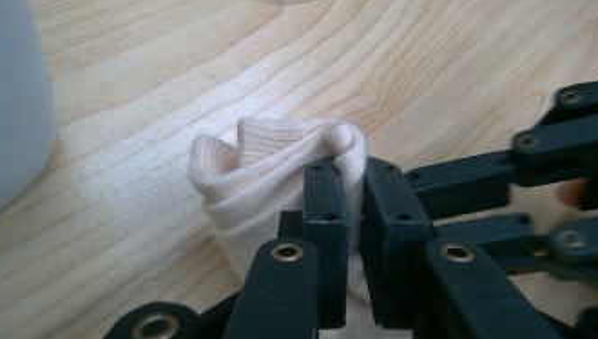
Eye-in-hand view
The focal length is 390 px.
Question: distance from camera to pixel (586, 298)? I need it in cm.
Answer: Approx. 16.8 cm

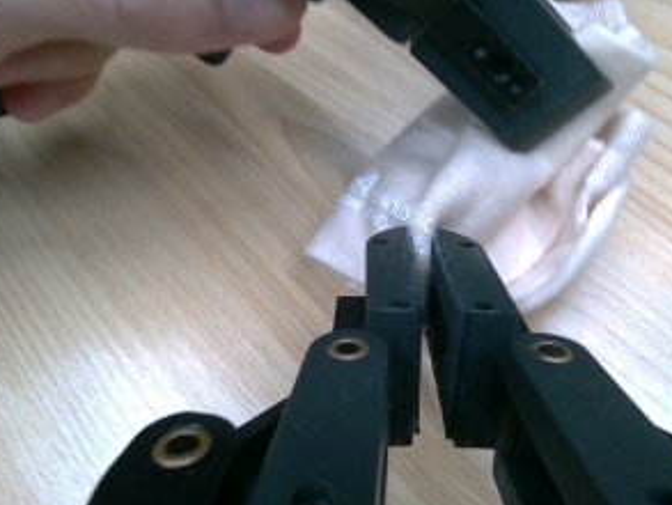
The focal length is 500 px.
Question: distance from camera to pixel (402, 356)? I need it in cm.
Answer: Approx. 6.8 cm

